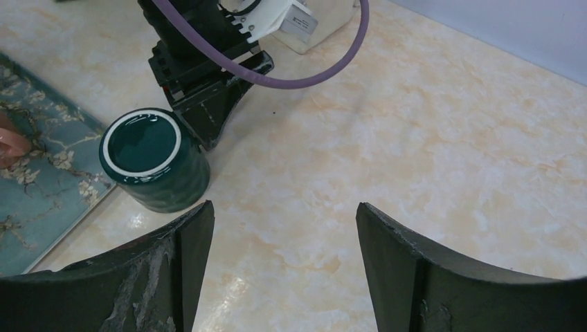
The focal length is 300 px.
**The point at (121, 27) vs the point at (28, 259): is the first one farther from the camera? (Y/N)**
Y

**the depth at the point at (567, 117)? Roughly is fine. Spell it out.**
forty-two centimetres

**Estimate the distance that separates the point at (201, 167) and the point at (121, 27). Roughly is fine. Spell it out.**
twenty-eight centimetres

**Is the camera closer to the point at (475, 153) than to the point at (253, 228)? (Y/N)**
N

